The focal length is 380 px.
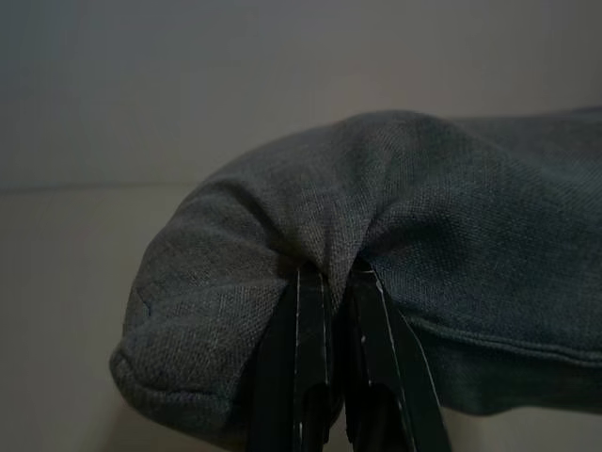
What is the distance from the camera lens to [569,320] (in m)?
0.100

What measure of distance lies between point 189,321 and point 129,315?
32mm

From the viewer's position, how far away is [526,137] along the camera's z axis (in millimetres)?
130

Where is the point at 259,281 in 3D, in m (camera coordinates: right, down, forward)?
(-0.013, 0.015, 0.104)

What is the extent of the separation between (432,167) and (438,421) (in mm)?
70

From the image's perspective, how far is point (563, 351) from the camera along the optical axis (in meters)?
0.098

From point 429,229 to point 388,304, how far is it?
0.095 ft

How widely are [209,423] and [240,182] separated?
7.4 centimetres

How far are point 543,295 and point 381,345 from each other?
0.058 meters

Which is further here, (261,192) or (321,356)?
(261,192)

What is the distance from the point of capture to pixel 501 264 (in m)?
0.102

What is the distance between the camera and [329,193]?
0.352 feet

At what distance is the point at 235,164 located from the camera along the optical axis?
0.472ft

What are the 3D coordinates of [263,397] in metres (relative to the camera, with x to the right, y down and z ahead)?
(-0.007, 0.029, 0.064)

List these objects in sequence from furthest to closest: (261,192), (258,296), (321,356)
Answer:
(261,192)
(258,296)
(321,356)

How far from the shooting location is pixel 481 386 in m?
0.105

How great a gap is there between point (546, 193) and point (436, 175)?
0.029m

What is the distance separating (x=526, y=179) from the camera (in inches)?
4.09

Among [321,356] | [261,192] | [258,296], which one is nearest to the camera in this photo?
[321,356]

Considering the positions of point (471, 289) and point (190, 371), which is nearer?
point (190, 371)

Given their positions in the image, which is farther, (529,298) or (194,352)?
(529,298)

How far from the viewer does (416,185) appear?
10.6 centimetres

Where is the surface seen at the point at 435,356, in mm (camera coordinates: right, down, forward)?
(35, 34, 101)
